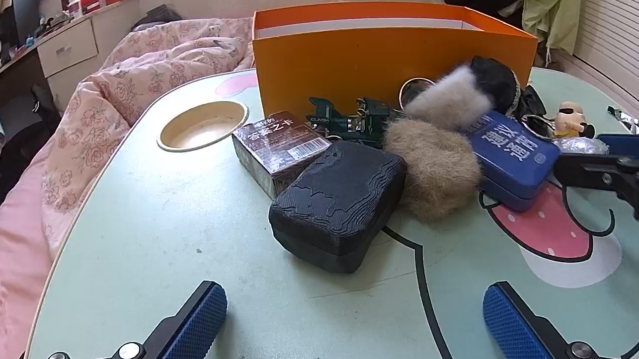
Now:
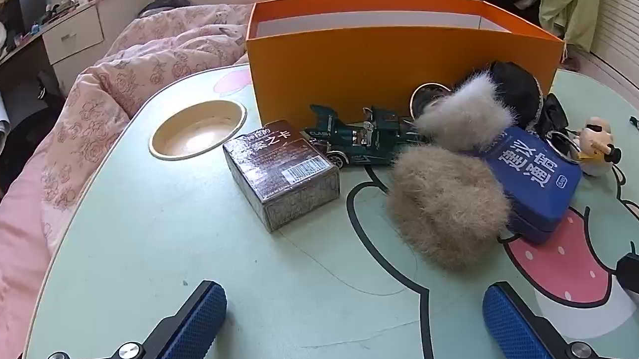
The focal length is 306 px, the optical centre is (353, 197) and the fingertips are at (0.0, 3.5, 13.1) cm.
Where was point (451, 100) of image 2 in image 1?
[435, 87]
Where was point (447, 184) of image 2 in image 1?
[425, 146]
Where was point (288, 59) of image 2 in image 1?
[289, 58]
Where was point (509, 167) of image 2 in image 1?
[490, 144]
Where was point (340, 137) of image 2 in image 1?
[337, 124]
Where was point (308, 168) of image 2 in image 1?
[311, 147]
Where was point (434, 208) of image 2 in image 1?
[414, 165]
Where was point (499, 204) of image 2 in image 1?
[474, 164]
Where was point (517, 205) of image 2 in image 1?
[498, 176]
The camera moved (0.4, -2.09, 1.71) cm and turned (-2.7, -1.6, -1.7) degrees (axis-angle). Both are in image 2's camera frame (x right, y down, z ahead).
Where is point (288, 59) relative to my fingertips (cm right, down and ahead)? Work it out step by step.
Match in image 1: (289, 58)
Lens distortion: too large to triangulate
Depth ≈ 15.5 cm
Right of the camera ≈ -3.6 cm
Down from the camera ≈ -7.7 cm
Offset = (right, down, depth) - fingertips = (-3.6, -7.7, 15.5) - (0.0, 3.5, 13.1) = (-3.6, -11.2, 2.4) cm
Between the fingers? no
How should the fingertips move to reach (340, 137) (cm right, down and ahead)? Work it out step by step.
Match in image 1: (337, 124)
Lens distortion: small
Corrected for the turn = (337, 124) rotated by (2.7, 1.6, 1.7) degrees = (348, 108)
Shift in y = 108 - 137 = -29 px
Pixels from centre = 108 - 197 = -89 px
Depth = (focal length · move down - pixels from centre · move ahead) / shift = (306 · (-2.09) - (-89) · 1.71) / (-29) = (-639.54 - (-152.19)) / (-29) = -487.35 / (-29) = 16.8 cm
Right of the camera = (x - centre x) · depth / focal length = (340 - 353) · 16.8 / 306 = -0.7 cm
Down from the camera = (y - centre y) · depth / focal length = (137 - 197) · 16.8 / 306 = -3.3 cm
Offset = (right, down, depth) - fingertips = (-0.7, -3.3, 16.8) - (0.0, 3.5, 13.1) = (-0.7, -6.8, 3.7) cm
Between the fingers? no
